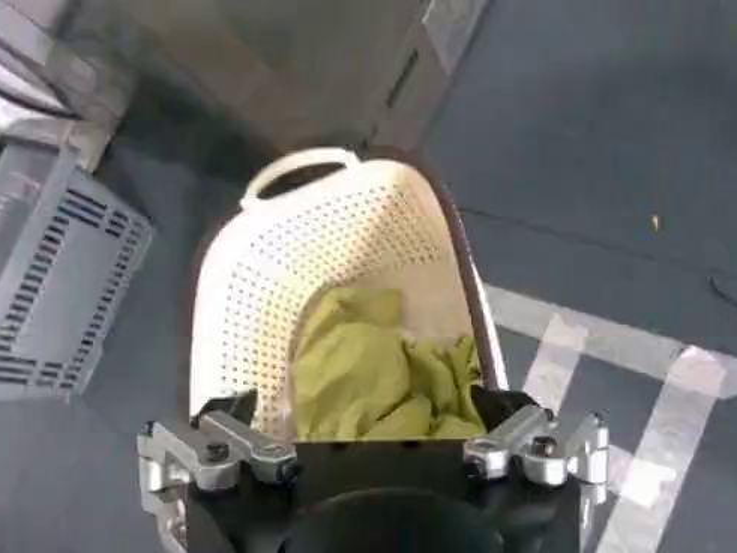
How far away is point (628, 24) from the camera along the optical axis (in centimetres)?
52.1

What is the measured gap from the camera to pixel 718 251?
1.376 feet

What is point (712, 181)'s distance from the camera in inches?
17.29

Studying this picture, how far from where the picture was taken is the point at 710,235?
1.398 ft

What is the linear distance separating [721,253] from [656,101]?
0.529 feet

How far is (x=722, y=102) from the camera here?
0.46 m

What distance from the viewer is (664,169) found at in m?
0.46

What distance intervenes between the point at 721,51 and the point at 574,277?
248mm

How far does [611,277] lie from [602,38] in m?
0.26

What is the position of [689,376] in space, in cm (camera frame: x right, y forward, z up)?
(25.3, 39.9, -7.9)

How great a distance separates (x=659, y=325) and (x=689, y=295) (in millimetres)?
34

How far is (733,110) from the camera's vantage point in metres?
0.45

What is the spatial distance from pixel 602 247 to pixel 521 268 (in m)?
0.07

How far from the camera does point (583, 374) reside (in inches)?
17.07

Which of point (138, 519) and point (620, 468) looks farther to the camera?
point (138, 519)

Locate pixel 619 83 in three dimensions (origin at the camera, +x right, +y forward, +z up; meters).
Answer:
(0.250, 0.505, 0.192)

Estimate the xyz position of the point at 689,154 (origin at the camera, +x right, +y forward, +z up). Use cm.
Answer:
(28.7, 45.5, 10.9)

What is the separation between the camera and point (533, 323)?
466 millimetres

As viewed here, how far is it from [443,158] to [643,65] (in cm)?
21.2
